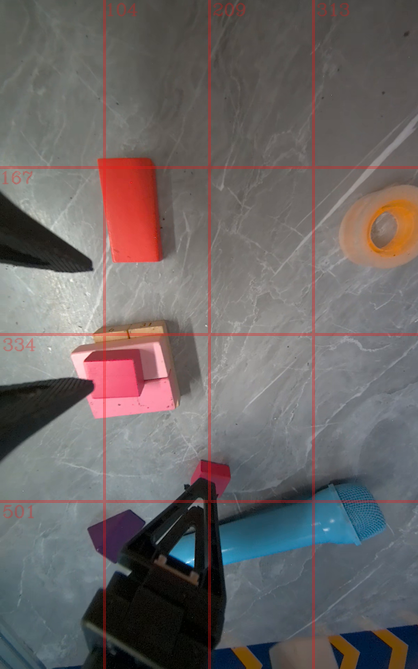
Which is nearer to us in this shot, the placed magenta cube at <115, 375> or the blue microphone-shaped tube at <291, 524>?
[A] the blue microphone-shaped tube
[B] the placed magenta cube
[B] the placed magenta cube
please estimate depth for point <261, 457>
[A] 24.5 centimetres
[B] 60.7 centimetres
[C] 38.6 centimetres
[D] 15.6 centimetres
[A] 24.5 centimetres
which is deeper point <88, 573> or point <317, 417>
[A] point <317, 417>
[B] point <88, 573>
[B] point <88, 573>
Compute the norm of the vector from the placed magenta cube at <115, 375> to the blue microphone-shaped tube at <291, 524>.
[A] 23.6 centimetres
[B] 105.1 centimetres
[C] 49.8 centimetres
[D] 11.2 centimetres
[A] 23.6 centimetres
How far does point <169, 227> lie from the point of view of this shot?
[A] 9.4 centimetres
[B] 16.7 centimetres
[B] 16.7 centimetres
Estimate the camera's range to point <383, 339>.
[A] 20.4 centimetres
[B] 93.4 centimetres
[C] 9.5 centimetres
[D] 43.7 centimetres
[A] 20.4 centimetres
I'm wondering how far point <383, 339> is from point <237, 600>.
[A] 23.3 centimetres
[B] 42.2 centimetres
[B] 42.2 centimetres
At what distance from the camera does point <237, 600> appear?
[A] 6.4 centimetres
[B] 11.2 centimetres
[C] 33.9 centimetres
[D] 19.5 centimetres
[C] 33.9 centimetres
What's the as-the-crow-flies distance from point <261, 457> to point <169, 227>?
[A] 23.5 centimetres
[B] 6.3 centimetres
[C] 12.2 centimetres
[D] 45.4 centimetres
[A] 23.5 centimetres
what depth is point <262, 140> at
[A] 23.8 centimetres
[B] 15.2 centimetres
[B] 15.2 centimetres
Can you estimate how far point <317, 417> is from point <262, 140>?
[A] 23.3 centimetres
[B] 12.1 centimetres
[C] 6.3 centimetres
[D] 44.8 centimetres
[A] 23.3 centimetres
